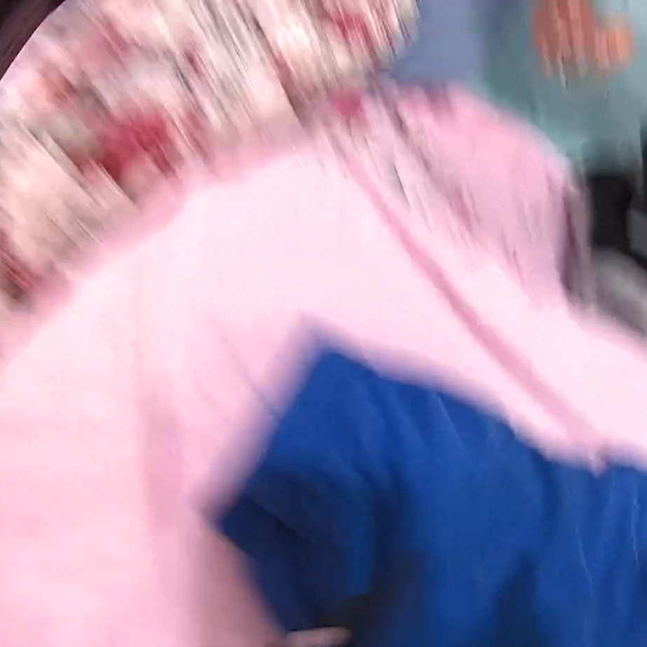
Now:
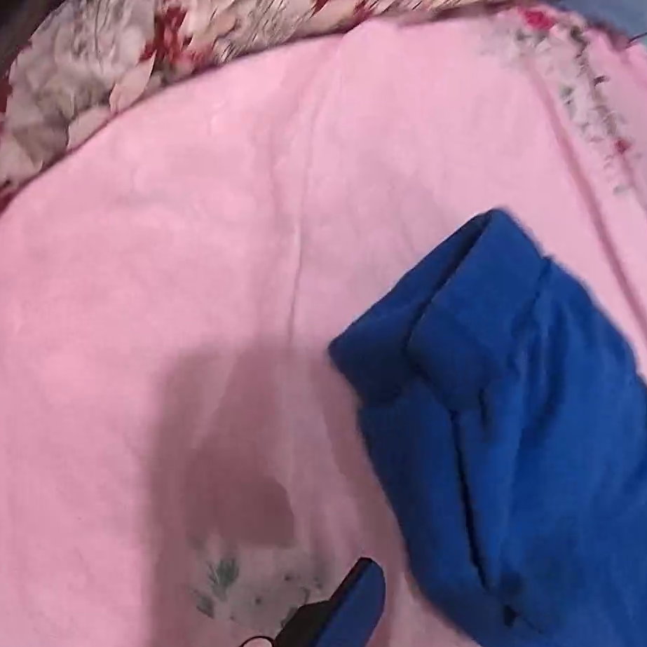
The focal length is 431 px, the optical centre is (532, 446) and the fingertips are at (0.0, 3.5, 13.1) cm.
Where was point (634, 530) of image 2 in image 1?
[562, 593]
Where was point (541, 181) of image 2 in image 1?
[375, 274]
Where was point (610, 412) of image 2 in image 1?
[479, 491]
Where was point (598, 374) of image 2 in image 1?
[448, 461]
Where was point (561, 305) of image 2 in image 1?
[383, 408]
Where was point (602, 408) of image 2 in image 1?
[467, 491]
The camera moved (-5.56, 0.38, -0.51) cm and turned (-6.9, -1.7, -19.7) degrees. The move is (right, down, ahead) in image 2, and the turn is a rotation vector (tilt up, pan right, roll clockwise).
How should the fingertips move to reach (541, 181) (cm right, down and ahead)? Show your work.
Match in image 1: (375, 274)
Lens distortion: too large to triangulate
Estimated depth ≈ 25.7 cm
Right of the camera ≈ 0.6 cm
Down from the camera ≈ -18.2 cm
Offset = (right, down, depth) - fingertips = (0.6, -18.2, 25.7) - (0.0, 3.5, 13.1) = (0.6, -21.7, 12.6) cm
Between the fingers? no
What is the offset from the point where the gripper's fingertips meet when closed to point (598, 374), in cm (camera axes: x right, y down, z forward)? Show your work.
Match in image 1: (448, 461)
Lens distortion: small
With the camera's turn undone = (448, 461) rotated by (6.9, 1.7, 19.7) degrees = (469, 383)
Disparity in x = 469 - 598 = -129 px
Pixels from centre = 469 - 532 = -63 px
Depth = (focal length · move right - pixels from centre · move ahead) / disparity = (431 · (-5.56) - (-63) · (-0.51)) / (-129) = (-2396.36 - 32.13) / (-129) = -2428.49 / (-129) = 18.8 cm
Right of the camera = (x - centre x) · depth / focal length = (598 - 532) · 18.8 / 431 = 2.9 cm
Down from the camera = (y - centre y) · depth / focal length = (374 - 446) · 18.8 / 431 = -3.1 cm
Offset = (right, down, depth) - fingertips = (2.9, -3.1, 18.8) - (0.0, 3.5, 13.1) = (2.9, -6.6, 5.7) cm
Between the fingers? no
